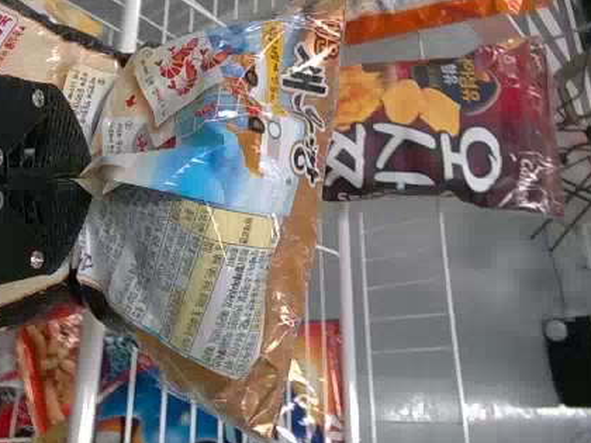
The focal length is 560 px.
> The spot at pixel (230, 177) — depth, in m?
Measured from the camera, the spot at pixel (230, 177) is 0.165 metres away.
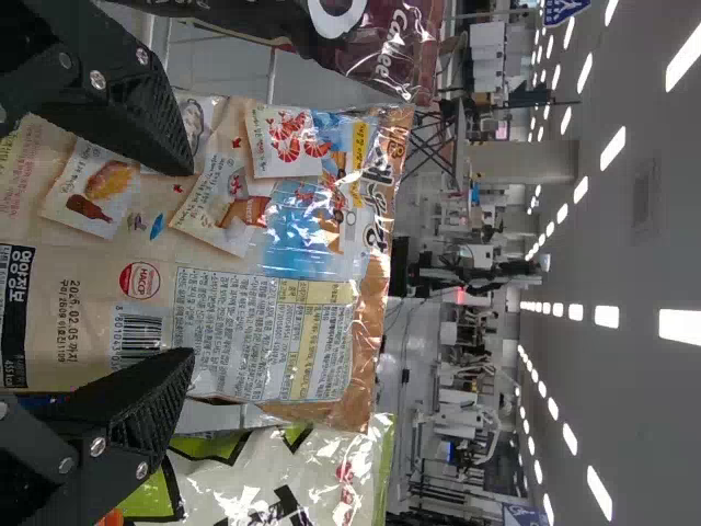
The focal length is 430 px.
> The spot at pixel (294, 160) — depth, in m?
Measured from the camera, the spot at pixel (294, 160) is 0.179 metres away.
